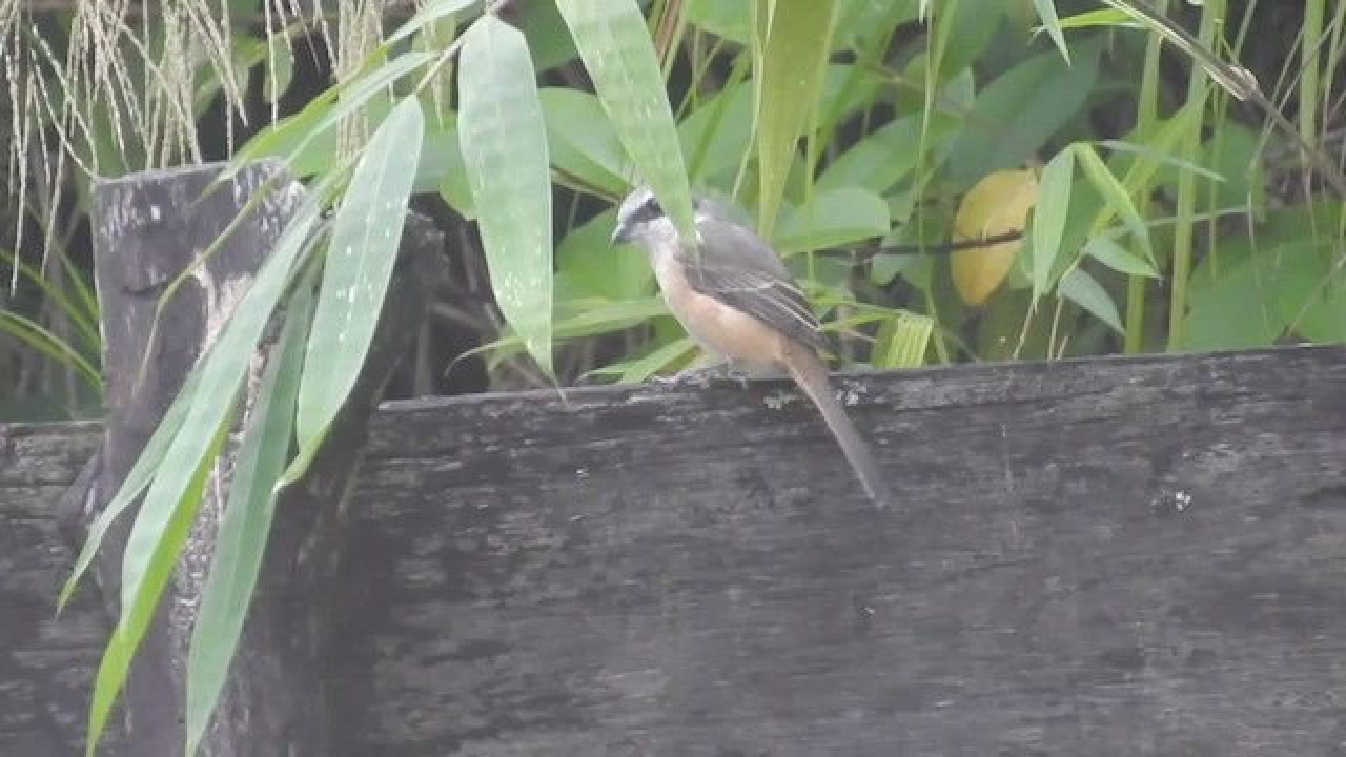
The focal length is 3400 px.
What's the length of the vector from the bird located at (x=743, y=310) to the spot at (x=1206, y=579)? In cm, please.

about 45.6 centimeters

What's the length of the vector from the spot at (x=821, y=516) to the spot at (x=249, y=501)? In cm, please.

about 25.3 centimeters

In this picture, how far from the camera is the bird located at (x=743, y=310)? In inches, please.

about 69.7 inches

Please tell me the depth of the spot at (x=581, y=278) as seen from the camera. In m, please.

about 1.776 meters

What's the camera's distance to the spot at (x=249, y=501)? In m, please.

about 1.218 meters

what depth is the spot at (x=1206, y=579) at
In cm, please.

about 136.7 centimeters

